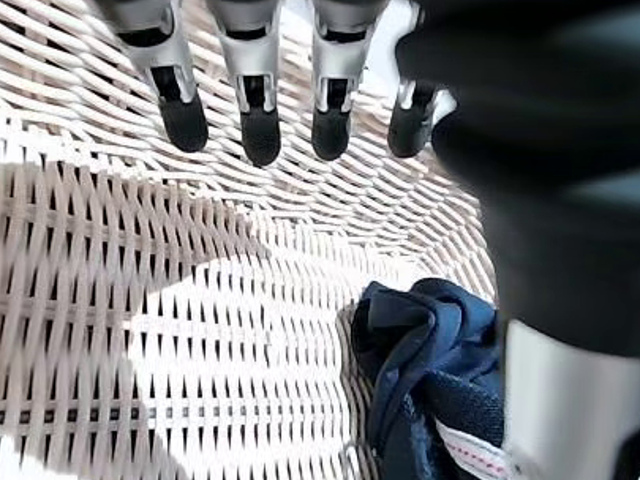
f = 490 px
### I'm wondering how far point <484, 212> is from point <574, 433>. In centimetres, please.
3.6 centimetres

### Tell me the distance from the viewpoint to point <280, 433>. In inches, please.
6.3 inches

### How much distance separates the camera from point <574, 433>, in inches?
2.9 inches

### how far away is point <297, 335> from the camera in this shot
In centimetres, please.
18.8 centimetres

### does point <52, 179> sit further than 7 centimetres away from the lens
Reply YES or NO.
YES

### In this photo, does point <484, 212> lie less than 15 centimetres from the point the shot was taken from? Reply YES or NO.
YES

